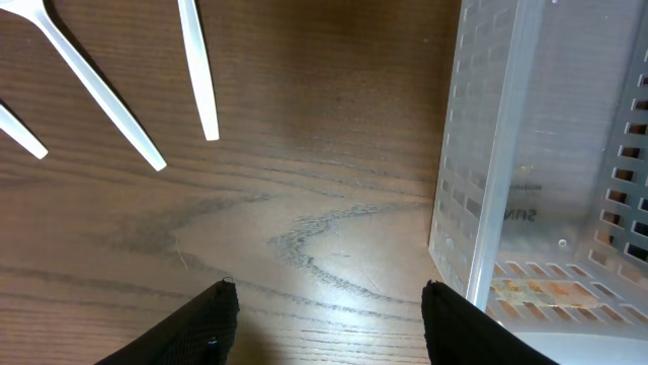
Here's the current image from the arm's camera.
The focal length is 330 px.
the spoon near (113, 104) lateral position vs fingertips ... Left 5.0 in.
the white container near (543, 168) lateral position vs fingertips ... Right 5.5 in.
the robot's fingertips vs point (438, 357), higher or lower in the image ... Higher.
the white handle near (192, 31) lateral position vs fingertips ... Left 3.0 in.
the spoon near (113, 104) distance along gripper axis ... 4.9 in.
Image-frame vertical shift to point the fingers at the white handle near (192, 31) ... Up.
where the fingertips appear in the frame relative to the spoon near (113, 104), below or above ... Below.
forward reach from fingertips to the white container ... 4.8 in.
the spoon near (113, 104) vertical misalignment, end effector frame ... Up 1.1 in.
